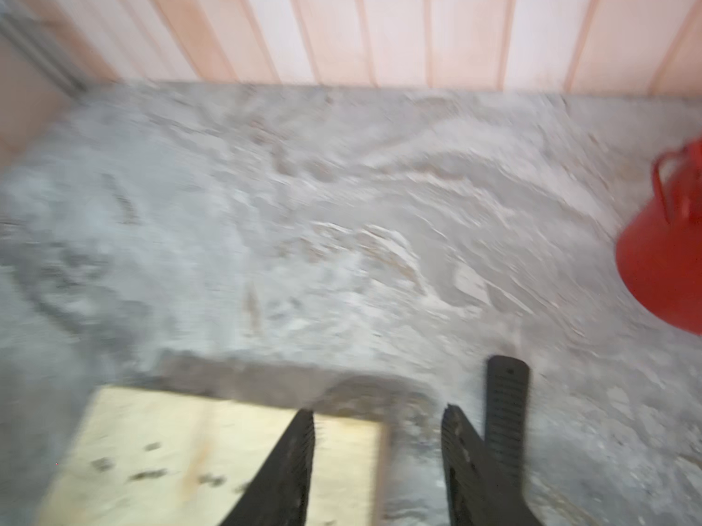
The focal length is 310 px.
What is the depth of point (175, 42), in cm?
43.1
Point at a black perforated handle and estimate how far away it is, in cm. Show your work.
Location: (508, 370)
Endpoints: (485, 420), (524, 423)
Size in pixels = √((524 − 485)² + (423 − 420)²) = 39 px
True size ≈ 2.3 cm
Distance from the camera = focal length × true size / size in pixels = 310 × 2.3 / 39 = 18.3 cm
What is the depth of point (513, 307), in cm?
23.4
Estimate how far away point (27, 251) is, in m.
0.38
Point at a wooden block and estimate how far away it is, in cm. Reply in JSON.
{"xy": [185, 436], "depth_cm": 19.8}
